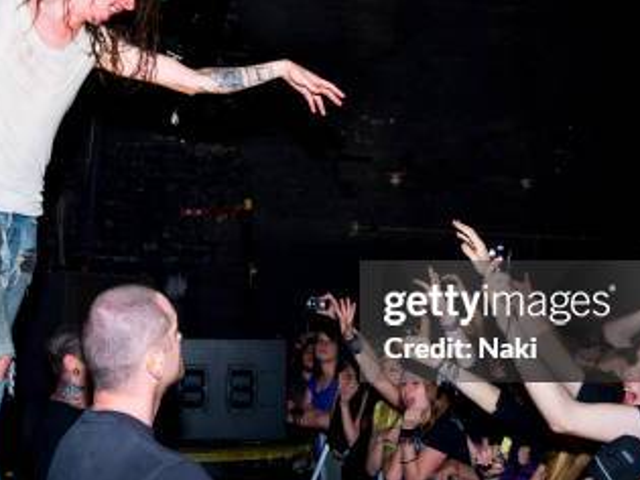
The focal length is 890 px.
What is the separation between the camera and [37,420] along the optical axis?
482 centimetres

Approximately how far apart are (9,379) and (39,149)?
2.04 feet

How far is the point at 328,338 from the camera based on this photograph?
6.11 m

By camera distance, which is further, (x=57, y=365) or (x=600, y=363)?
(x=600, y=363)

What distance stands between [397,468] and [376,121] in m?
3.31

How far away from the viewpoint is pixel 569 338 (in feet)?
21.5

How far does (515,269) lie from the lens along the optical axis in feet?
23.1

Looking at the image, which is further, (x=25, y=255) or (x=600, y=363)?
(x=600, y=363)

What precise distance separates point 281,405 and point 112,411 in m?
3.27

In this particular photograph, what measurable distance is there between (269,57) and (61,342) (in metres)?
3.58

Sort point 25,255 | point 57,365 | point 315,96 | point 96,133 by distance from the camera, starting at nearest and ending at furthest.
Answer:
1. point 25,255
2. point 315,96
3. point 57,365
4. point 96,133

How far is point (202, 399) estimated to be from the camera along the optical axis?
507cm

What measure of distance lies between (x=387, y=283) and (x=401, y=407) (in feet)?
7.57

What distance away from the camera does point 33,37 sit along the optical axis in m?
2.29

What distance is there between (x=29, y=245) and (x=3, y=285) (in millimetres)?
159

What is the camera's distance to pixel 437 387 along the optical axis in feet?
14.3

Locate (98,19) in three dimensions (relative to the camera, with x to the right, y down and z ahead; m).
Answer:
(-0.61, -0.61, 2.39)

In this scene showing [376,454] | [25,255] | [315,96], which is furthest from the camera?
[376,454]

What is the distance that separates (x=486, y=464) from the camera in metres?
3.91

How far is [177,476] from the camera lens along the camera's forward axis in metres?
1.92

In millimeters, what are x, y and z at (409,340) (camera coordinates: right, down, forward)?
(523, 591, 5367)

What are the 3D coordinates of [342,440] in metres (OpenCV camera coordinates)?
(0.12, 1.11, 5.04)

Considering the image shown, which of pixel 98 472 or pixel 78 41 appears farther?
pixel 78 41
